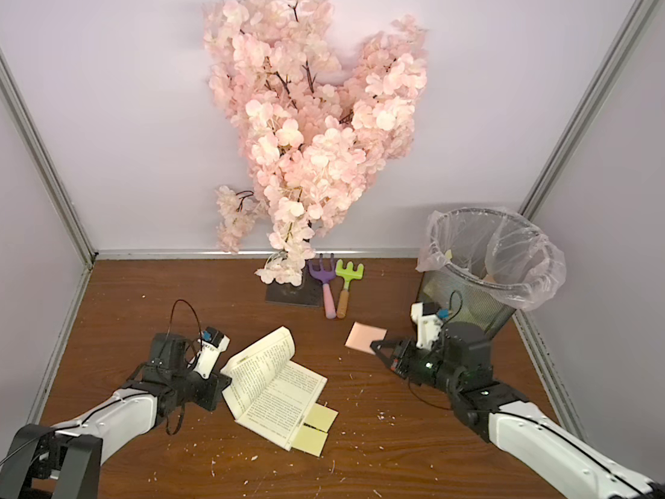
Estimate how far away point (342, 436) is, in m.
0.90
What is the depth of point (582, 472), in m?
0.47
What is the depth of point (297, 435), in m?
0.89
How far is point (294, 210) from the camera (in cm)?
72.1
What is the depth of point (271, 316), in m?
1.10
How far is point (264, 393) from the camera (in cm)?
95.6
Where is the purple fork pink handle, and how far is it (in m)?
(323, 274), 1.184 m
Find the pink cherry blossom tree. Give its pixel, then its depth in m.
(304, 142), 0.674 m
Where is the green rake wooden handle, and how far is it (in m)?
(348, 273), 1.178 m
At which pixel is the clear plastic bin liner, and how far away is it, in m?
(500, 253), 0.957 m
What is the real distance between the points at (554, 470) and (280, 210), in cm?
51.7
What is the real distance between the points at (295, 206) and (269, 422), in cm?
45.8
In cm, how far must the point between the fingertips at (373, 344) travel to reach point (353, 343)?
4.7
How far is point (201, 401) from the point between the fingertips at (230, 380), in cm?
10.3
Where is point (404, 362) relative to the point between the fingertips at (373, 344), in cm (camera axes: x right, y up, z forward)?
3.0, -1.9, -9.9
